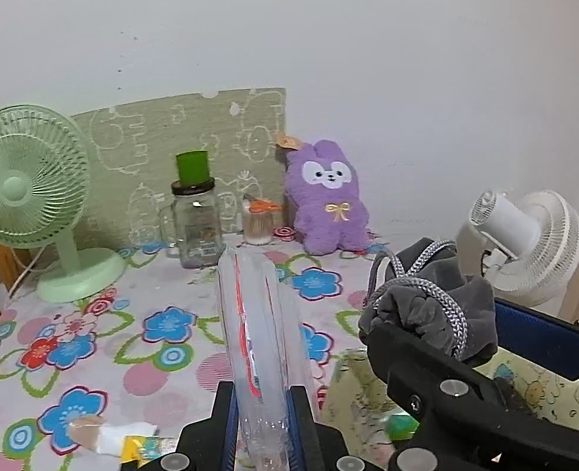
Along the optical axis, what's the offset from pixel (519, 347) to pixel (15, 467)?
approx. 104 millimetres
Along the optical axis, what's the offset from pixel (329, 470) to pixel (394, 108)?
approx. 655 millimetres
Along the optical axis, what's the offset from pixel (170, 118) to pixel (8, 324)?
approx. -189 millimetres
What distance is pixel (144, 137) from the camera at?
approx. 627 millimetres
